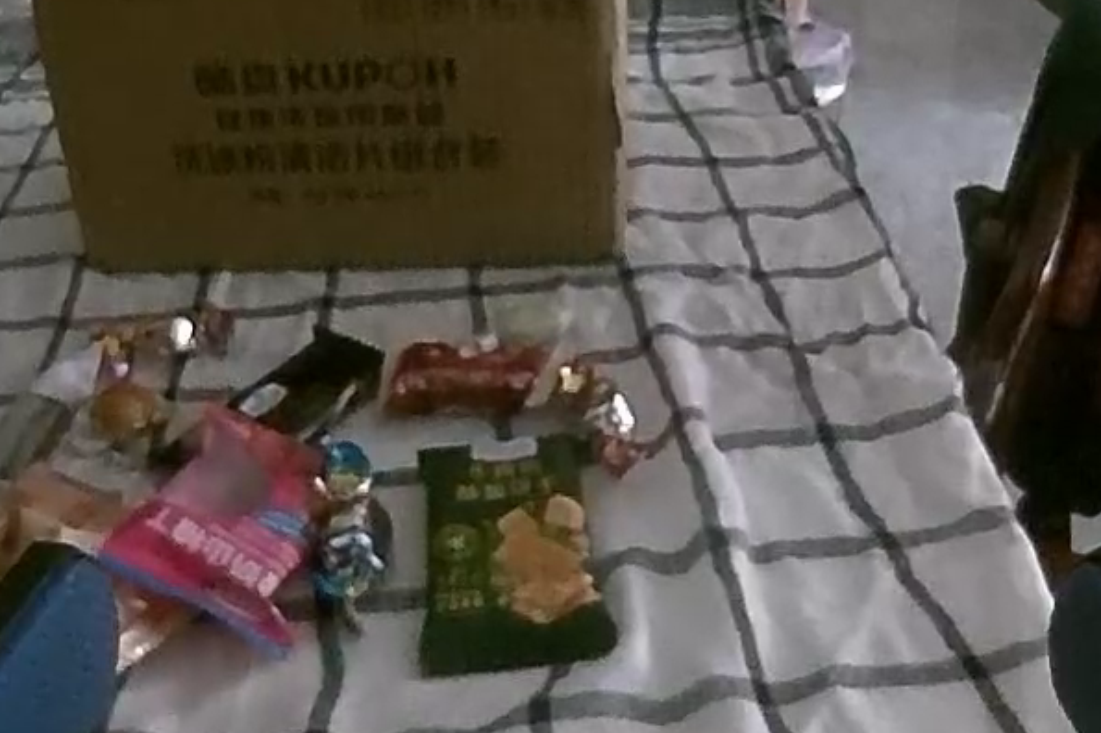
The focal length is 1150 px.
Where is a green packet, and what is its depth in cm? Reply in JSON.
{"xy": [511, 595], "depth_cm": 30.2}
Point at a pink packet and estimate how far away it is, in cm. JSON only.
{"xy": [222, 535], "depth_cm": 29.6}
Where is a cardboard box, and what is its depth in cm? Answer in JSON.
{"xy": [295, 50], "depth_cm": 41.6}
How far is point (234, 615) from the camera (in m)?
0.282
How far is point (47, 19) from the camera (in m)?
0.407
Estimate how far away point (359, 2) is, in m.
0.407
